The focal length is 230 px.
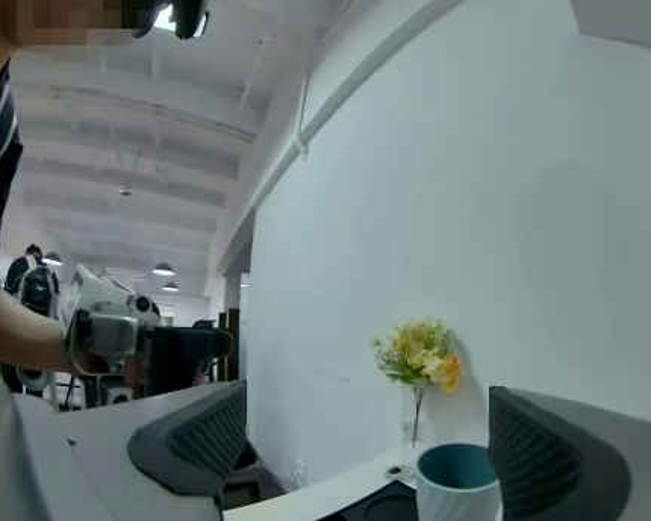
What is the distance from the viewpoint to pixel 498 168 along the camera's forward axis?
357 mm

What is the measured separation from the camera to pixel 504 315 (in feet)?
1.03

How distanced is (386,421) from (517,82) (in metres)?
0.87

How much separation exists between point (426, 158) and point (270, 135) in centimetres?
180.5

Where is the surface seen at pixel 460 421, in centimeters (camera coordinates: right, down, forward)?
(25.4, 31.8, 33.5)

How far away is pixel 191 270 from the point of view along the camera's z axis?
209.48 inches

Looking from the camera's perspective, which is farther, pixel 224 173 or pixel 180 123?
pixel 224 173

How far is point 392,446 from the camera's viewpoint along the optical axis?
45.6 cm

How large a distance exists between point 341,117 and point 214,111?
2.01 meters

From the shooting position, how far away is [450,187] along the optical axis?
1.485 ft

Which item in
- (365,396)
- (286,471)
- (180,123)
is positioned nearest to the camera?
(365,396)

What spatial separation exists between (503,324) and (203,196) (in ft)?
14.20

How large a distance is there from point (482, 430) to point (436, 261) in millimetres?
359

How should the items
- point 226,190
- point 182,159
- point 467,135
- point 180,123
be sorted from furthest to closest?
point 226,190, point 182,159, point 180,123, point 467,135

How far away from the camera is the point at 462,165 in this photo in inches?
16.96

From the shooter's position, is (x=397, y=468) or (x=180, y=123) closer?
(x=397, y=468)

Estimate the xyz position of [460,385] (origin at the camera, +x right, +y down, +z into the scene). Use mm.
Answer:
(256, 244, 355)

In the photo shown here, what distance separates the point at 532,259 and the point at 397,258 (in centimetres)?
31.6

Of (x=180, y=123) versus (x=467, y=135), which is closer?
(x=467, y=135)

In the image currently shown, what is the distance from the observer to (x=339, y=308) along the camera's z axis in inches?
29.03

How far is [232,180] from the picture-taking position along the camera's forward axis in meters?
3.39

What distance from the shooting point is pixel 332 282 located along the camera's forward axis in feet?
2.62

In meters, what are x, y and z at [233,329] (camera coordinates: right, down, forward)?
(-1.168, 0.850, 2.767)
